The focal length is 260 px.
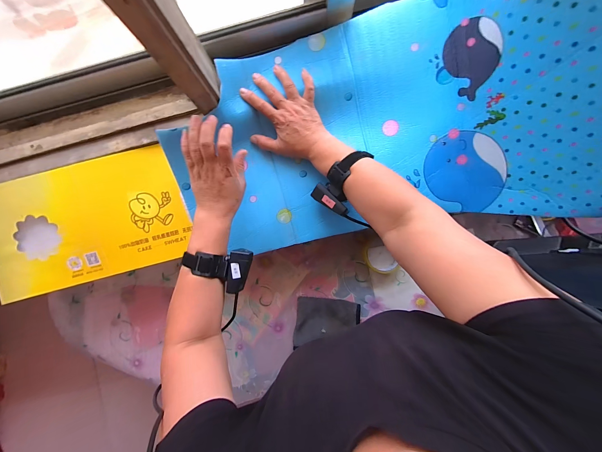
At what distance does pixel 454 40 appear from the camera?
41.8cm

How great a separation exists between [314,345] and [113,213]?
0.432 meters

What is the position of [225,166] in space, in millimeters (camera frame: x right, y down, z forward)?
(-114, -89, 386)

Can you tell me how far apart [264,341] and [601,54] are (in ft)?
2.439

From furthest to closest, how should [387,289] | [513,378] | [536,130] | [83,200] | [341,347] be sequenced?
[387,289], [83,200], [536,130], [341,347], [513,378]

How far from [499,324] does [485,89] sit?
15.36 inches

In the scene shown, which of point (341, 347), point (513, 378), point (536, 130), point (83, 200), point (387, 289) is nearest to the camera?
point (513, 378)

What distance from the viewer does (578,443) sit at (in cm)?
15.6

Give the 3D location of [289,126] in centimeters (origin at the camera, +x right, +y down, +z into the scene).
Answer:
(-2.0, -17.0, 44.0)

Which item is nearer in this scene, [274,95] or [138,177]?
[274,95]

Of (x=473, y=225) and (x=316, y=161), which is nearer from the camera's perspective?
(x=316, y=161)

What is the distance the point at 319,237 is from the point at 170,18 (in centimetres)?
38.1

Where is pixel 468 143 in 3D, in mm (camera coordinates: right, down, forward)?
(301, -149, 464)

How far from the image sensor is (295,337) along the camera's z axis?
60.9 centimetres

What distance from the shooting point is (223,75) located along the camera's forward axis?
0.418 m

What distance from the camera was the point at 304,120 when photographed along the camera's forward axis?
440 millimetres

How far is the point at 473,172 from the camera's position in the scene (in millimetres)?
477

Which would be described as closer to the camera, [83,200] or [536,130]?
[536,130]

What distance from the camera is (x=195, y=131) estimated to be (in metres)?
0.373

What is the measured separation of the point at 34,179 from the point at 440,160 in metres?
0.736

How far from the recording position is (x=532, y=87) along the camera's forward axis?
37.9 centimetres

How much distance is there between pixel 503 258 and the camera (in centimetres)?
25.7

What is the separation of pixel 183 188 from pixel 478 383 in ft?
1.565
